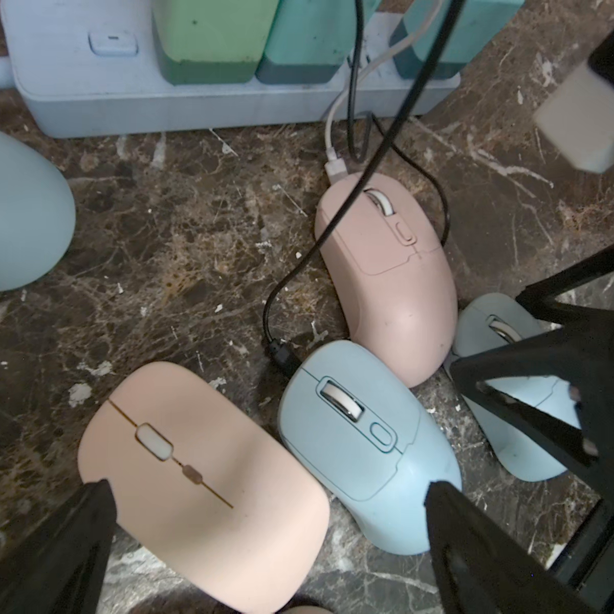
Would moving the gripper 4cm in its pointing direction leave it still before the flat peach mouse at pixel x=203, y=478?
No
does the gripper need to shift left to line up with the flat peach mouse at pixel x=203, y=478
Yes
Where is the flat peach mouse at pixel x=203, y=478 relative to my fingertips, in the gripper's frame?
2.3cm to the left / 2.5cm down / 2.6cm forward
